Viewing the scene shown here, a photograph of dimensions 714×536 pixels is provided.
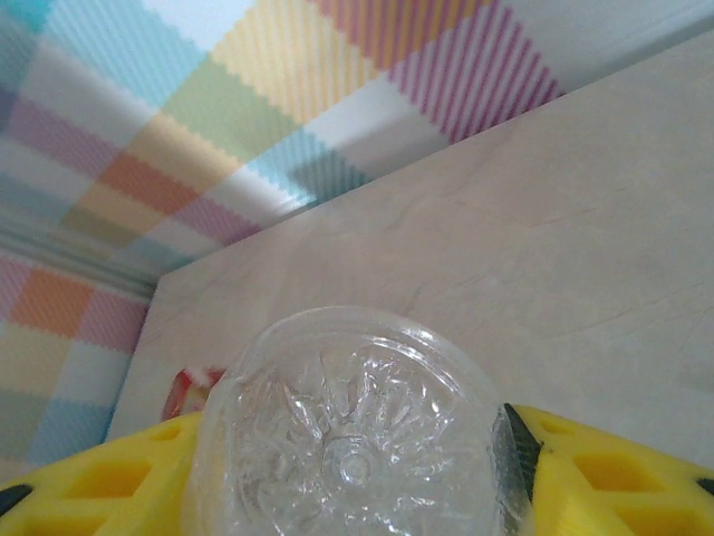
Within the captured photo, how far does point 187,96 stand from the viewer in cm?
34.6

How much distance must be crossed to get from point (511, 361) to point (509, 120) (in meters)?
0.180

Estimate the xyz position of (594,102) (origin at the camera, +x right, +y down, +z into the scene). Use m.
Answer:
(0.146, -0.101, 0.262)

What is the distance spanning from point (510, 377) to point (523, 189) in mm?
118

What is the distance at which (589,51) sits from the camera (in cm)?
26.2

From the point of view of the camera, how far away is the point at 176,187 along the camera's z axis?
1.545 ft

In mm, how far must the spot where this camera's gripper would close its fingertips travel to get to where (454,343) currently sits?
185

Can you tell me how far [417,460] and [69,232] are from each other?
2.267 feet

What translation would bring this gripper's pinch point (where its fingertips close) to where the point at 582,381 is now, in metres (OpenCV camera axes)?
(0.109, 0.018, 0.115)

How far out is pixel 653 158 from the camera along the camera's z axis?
0.225 metres

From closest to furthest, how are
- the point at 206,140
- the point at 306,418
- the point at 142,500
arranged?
the point at 142,500, the point at 306,418, the point at 206,140

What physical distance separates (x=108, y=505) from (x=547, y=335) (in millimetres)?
218

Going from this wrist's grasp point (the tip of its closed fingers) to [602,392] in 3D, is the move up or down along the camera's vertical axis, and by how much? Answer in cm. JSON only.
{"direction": "down", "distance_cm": 2.2}

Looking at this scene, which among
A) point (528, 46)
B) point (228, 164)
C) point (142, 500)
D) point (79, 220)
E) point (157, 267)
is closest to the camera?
point (142, 500)

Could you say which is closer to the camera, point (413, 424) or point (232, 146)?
point (413, 424)

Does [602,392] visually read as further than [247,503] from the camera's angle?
Yes

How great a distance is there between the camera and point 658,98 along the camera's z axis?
0.771 ft

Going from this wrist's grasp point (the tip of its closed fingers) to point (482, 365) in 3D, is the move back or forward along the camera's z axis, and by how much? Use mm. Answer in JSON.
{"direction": "forward", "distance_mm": 156}

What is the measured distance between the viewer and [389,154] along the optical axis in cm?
37.3

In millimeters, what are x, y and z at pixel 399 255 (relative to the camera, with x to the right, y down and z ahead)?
(36, -11, 333)

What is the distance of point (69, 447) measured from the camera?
0.641 meters

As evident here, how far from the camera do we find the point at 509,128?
30.2 cm

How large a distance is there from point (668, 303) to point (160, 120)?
385 millimetres

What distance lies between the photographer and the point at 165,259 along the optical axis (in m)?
0.663

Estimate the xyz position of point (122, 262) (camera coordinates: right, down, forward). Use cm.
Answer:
(-36.9, -1.1, 70.0)

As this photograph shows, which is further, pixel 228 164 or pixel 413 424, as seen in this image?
pixel 228 164

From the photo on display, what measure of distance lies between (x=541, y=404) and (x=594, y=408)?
0.024m
